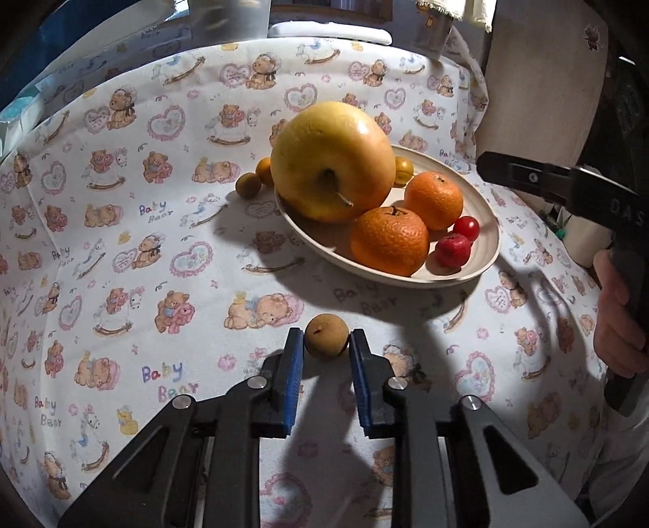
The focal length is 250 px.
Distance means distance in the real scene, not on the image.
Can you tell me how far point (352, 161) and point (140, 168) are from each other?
196mm

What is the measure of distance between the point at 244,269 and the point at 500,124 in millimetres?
434

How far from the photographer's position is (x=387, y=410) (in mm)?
68

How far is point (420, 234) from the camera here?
0.454ft

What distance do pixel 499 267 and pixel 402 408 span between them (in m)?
0.183

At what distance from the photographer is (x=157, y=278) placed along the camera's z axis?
158 millimetres

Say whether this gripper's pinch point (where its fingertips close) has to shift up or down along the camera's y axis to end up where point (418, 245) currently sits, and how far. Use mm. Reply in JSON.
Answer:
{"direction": "up", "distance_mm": 49}

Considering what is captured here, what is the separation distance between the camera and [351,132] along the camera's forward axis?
132 mm

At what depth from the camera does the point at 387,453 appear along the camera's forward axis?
0.097m

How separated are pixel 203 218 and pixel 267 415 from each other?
184mm

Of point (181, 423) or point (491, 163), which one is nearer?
point (181, 423)

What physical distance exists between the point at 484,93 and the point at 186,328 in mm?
495

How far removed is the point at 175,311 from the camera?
142 millimetres

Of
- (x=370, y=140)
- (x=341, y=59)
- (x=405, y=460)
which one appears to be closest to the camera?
(x=405, y=460)

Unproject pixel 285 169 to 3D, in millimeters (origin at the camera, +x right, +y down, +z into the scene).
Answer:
(-24, -65, 149)

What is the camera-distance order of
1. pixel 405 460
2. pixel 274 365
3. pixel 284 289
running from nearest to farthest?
pixel 405 460
pixel 274 365
pixel 284 289

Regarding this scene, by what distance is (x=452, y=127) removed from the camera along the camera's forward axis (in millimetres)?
288

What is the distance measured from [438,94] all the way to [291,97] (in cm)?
22.2

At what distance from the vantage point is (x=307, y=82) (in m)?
0.197

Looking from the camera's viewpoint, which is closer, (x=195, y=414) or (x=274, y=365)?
(x=195, y=414)

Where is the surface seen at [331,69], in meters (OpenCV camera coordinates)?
(0.008, -0.207, 0.195)

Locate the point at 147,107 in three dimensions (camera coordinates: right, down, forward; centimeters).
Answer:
(-15.1, -14.0, 13.8)

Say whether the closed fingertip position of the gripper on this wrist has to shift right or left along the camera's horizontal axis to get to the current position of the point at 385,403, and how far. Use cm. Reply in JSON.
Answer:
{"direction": "right", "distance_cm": 2.0}

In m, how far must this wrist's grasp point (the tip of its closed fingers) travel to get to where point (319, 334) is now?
0.015

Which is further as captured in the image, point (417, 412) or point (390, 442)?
point (390, 442)

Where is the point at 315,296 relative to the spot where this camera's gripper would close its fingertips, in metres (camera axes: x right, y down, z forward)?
(-0.005, -0.019, 0.025)

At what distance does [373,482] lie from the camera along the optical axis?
0.088 meters
